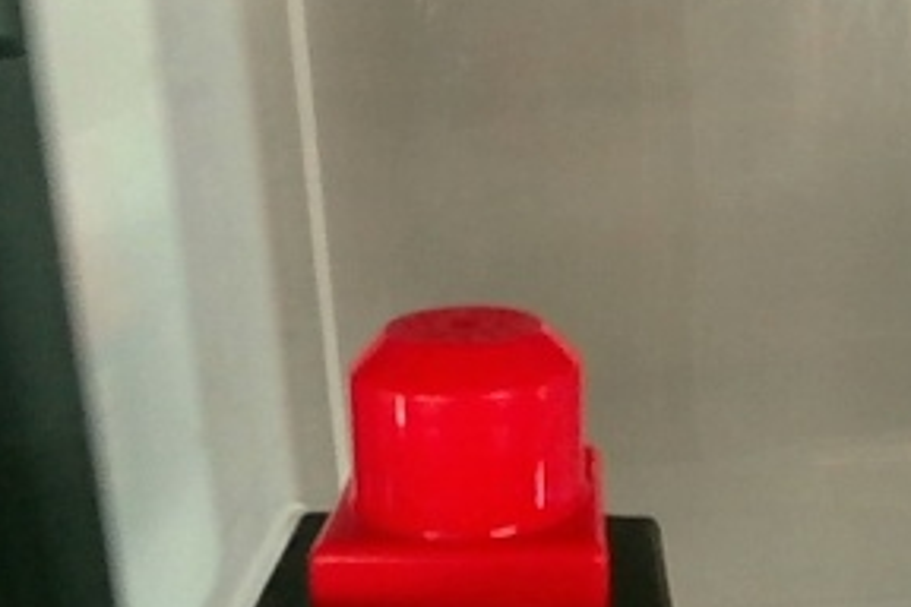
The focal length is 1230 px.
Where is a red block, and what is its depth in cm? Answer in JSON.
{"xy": [460, 570], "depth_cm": 12.8}
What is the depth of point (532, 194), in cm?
34.8
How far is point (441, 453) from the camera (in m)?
0.131
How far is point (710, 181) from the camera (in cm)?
35.0
